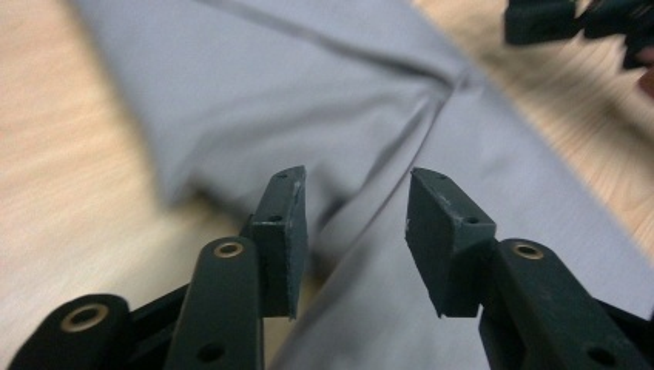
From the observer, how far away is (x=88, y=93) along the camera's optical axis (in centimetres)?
15.9

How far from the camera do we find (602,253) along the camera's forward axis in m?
0.192

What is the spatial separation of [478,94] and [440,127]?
49mm

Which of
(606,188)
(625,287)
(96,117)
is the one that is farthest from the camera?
(606,188)

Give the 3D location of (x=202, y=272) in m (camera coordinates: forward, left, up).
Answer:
(0.064, 0.024, -0.017)

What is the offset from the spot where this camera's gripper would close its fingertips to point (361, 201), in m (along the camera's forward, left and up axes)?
(0.050, -0.007, 0.000)

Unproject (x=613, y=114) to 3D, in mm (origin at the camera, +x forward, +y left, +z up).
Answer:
(263, -226, 56)

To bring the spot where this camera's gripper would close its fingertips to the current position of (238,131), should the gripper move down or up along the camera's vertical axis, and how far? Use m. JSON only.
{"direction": "up", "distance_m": 0.034}

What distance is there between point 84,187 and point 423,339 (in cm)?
15.8

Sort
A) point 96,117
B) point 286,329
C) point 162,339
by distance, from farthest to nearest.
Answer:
point 96,117 > point 286,329 > point 162,339

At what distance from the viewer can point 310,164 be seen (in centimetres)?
17.2

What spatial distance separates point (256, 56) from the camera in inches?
7.74

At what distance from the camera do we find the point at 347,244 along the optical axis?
5.97 inches

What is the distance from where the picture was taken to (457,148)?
0.205 meters

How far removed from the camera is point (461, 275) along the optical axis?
75 millimetres

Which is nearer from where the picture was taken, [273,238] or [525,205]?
[273,238]

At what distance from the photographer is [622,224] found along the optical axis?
209 mm

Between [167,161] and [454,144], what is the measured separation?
6.33 inches

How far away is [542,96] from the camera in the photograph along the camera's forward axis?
0.251 m

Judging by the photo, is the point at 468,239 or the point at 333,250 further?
the point at 333,250

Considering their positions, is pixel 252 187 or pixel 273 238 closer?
pixel 273 238

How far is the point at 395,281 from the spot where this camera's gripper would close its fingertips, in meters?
0.058

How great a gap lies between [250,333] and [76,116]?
0.507ft

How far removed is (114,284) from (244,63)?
0.129 metres

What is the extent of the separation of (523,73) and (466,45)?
0.163 ft

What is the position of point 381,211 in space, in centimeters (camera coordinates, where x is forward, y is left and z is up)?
(16.3, -2.7, -1.3)

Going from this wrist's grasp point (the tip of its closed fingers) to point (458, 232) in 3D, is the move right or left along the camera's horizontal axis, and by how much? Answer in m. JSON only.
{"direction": "right", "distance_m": 0.019}
